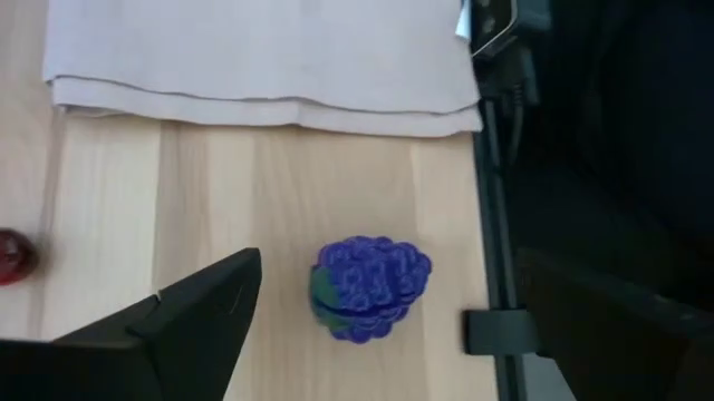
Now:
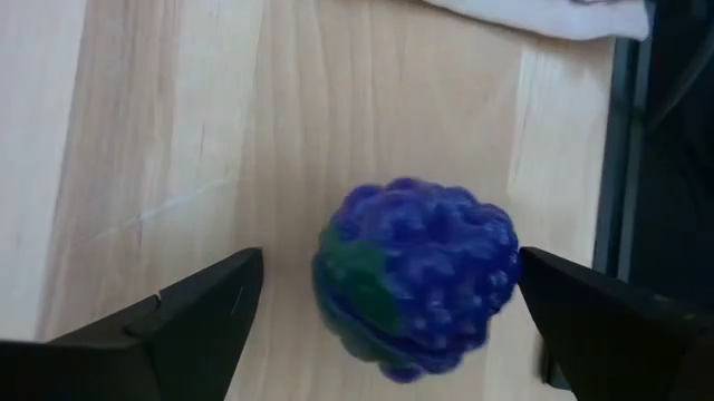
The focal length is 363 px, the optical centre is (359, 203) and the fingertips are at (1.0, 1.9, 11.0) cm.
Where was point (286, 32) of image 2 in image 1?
[268, 167]
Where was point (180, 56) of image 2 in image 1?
[210, 191]
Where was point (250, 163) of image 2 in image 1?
[257, 243]
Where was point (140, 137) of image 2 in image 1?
[193, 238]
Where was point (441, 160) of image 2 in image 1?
[372, 223]
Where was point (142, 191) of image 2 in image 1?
[198, 268]
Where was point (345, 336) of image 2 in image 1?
[328, 325]
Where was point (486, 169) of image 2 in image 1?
[402, 223]
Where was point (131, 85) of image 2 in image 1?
[185, 212]
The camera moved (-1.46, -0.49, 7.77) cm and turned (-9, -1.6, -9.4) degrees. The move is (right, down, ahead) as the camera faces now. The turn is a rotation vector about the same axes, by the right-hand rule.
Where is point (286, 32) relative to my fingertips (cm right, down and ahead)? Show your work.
Match in image 1: (268, 167)
Lens distortion: small
With the camera's turn undone = (268, 167) rotated by (9, 1.6, 9.4) degrees = (288, 95)
Disparity in y = 95 − 32 = 63 px
Pixels from centre = 95 − 203 = -108 px
Depth = (focal length × move down − pixels from centre × move ahead) ÷ disparity = (363 × (-0.49) − (-108) × 7.77) ÷ 63 = (-177.87 − (-839.16)) ÷ 63 = 661.29 ÷ 63 = 10.5 cm
Right of the camera = (x − centre x) × depth ÷ focal length = (286 − 359) × 10.5 ÷ 363 = -2.1 cm
Down from the camera = (y − centre y) × depth ÷ focal length = (32 − 203) × 10.5 ÷ 363 = -4.9 cm
From the fingertips = (right, down, depth) − fingertips = (-2.1, -4.9, 10.5) − (1.0, 1.9, 11.0) = (-3.1, -6.8, -0.5) cm
Between the fingers? no
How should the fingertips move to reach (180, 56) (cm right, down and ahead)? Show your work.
Match in image 1: (210, 191)
Lens distortion: small
With the camera's turn undone = (210, 191) rotated by (9, 1.6, 9.4) degrees = (227, 110)
Disparity in y = 110 − 56 = 54 px
Pixels from centre = 110 − 203 = -93 px
Depth = (focal length × move down − pixels from centre × move ahead) ÷ disparity = (363 × (-0.49) − (-93) × 7.77) ÷ 54 = (-177.87 − (-722.61)) ÷ 54 = 544.74 ÷ 54 = 10.1 cm
Right of the camera ≈ -5.1 cm
Down from the camera ≈ -4.2 cm
From the fingertips = (right, down, depth) − fingertips = (-5.1, -4.2, 10.1) − (1.0, 1.9, 11.0) = (-6.1, -6.1, -0.9) cm
Between the fingers? no
